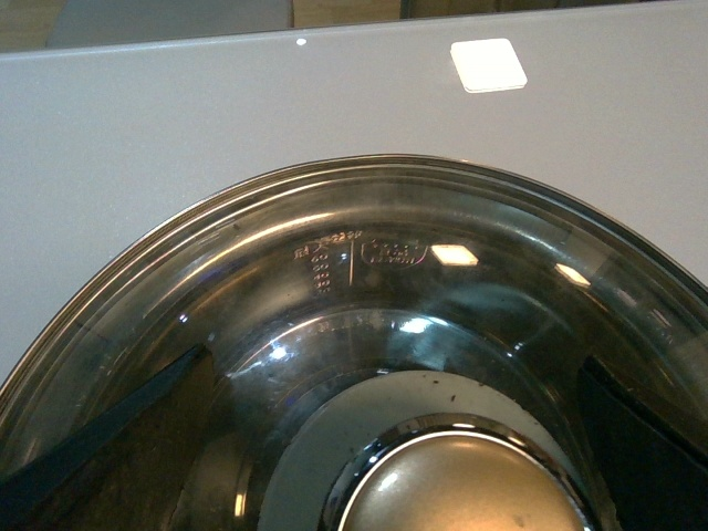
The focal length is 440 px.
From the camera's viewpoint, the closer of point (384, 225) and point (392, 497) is point (392, 497).
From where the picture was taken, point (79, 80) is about thirty-nine centimetres away.
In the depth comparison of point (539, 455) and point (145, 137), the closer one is point (539, 455).
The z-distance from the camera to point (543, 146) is thirty-eight centimetres.
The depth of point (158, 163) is thirty-five centimetres.
